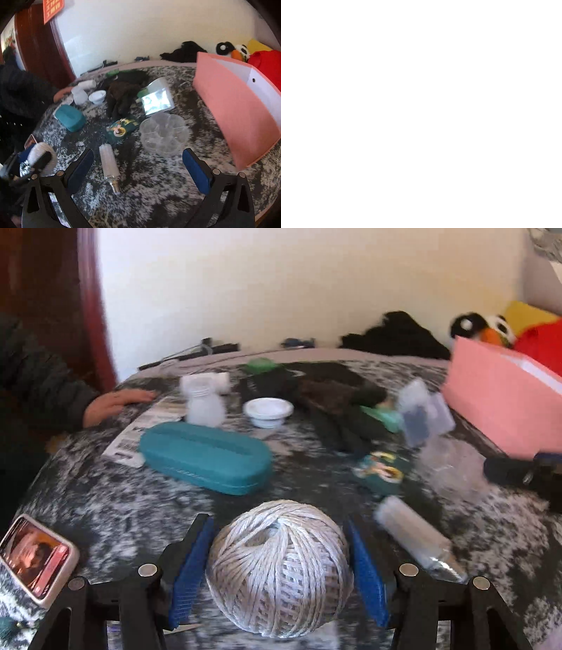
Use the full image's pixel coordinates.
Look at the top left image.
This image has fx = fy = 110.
The estimated width of the shiny packet located at (157, 101) is 7.6 centimeters.
